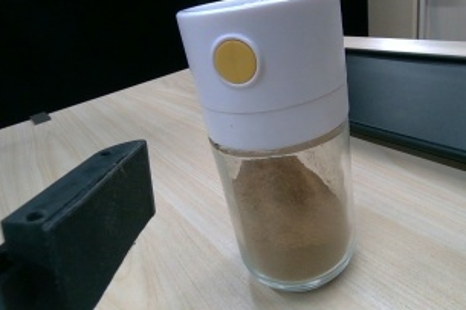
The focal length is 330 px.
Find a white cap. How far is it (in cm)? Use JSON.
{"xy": [262, 38], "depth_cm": 11.2}
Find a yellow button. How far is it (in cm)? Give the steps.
Pixel: (236, 58)
Edges: (235, 40), (235, 83)
Span in the image = 83 − 40 = 43 px
Actual span ≈ 1.5 cm
Distance from the camera = focal length × actual span / span in the image = 330 × 1.5 / 43 = 11.5 cm
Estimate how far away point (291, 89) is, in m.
0.120
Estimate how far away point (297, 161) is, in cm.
13.4
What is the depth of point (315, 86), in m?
0.122
